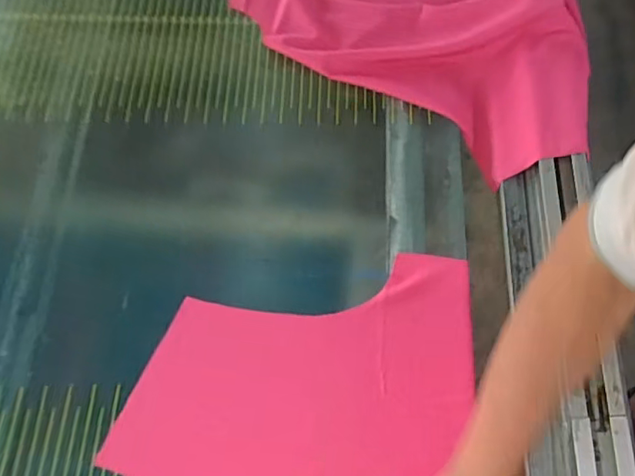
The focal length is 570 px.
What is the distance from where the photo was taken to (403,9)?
66.8cm

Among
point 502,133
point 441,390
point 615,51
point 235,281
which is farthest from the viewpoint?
point 615,51

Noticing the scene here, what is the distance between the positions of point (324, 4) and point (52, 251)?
1.271 ft

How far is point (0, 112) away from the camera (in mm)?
696

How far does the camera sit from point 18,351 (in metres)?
0.589

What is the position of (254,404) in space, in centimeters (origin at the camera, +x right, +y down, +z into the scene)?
(-4.8, 14.5, 51.2)

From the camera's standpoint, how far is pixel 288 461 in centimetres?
48.2

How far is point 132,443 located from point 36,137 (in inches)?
13.79

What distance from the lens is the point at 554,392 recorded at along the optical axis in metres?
0.370

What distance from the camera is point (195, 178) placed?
935 millimetres

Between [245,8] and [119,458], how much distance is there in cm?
48.5

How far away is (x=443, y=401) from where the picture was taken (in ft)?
1.595

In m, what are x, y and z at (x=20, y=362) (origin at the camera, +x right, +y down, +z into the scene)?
(-0.252, 0.114, 0.583)

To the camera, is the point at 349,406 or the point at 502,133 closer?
the point at 349,406

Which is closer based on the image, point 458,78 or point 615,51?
point 458,78

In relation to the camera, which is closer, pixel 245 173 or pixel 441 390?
pixel 441 390

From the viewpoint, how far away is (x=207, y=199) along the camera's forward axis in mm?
961

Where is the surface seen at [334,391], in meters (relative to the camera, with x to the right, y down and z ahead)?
(0.019, 0.137, 0.509)

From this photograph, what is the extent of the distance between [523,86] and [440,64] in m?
0.096

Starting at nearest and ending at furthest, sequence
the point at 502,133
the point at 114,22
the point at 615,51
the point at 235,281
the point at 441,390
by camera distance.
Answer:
the point at 441,390
the point at 502,133
the point at 114,22
the point at 235,281
the point at 615,51

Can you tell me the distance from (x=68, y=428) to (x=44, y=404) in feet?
0.119

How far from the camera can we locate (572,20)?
608 millimetres

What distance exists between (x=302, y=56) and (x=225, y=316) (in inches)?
11.98
